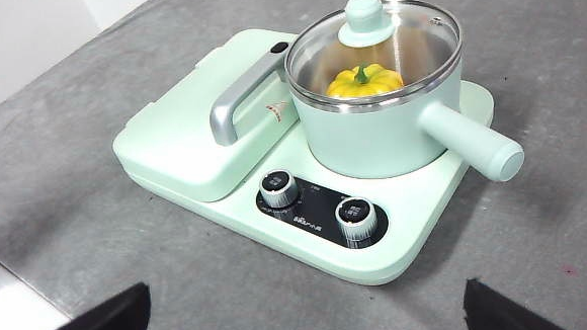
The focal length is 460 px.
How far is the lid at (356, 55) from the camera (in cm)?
39.6
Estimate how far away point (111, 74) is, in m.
0.804
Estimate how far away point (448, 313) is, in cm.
37.7
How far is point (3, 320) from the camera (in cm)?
48.2
